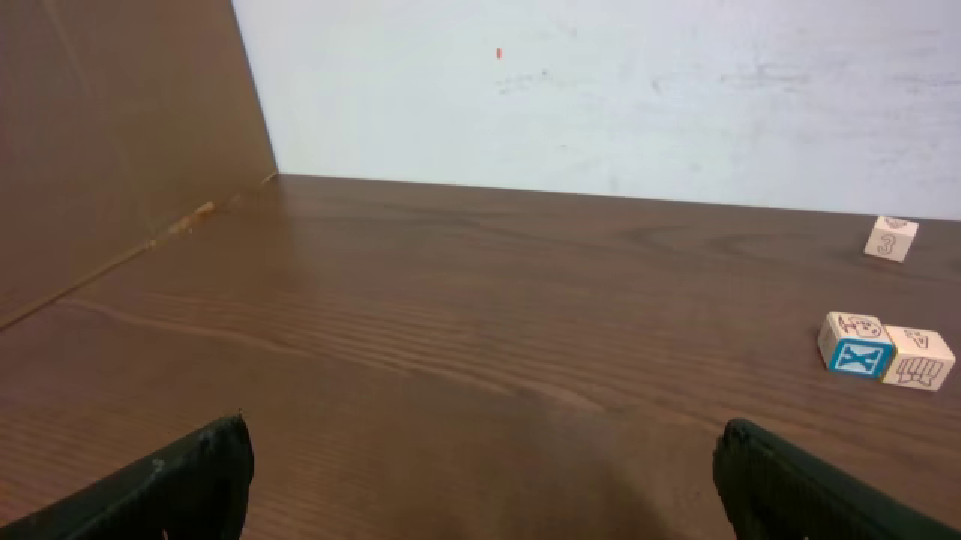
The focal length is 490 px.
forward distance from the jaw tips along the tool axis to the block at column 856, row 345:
0.193 m
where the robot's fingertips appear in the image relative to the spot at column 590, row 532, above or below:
above
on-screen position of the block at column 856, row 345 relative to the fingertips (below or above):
above
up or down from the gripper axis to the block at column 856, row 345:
down
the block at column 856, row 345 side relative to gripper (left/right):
right
